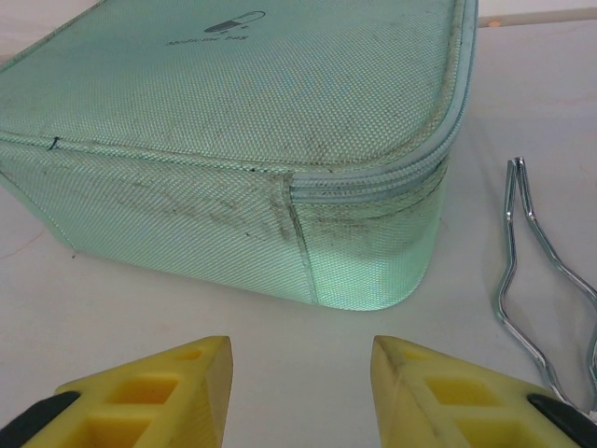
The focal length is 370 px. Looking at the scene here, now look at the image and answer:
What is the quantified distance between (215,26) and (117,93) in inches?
2.91

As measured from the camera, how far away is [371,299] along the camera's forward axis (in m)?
0.165

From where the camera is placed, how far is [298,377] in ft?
0.532

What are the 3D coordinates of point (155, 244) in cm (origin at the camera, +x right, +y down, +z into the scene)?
(-6.9, 1.0, 17.9)

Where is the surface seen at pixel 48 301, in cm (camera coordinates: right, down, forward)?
(-14.5, 4.5, 21.1)

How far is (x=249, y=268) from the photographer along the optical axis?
16.7cm

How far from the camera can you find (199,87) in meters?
0.161

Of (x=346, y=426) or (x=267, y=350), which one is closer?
(x=346, y=426)

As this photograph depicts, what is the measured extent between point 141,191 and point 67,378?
4.19 inches

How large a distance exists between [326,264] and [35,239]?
212 mm

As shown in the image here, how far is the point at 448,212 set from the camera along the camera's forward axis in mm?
206

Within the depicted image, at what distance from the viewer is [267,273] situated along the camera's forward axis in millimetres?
167

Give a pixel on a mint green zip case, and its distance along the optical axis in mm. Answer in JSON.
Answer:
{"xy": [253, 112], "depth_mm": 143}

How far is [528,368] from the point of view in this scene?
0.491 feet

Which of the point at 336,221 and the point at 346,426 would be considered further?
the point at 346,426

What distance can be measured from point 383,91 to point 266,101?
4.6 cm

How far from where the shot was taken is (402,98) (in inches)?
5.18

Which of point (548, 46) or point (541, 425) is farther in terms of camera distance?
point (548, 46)
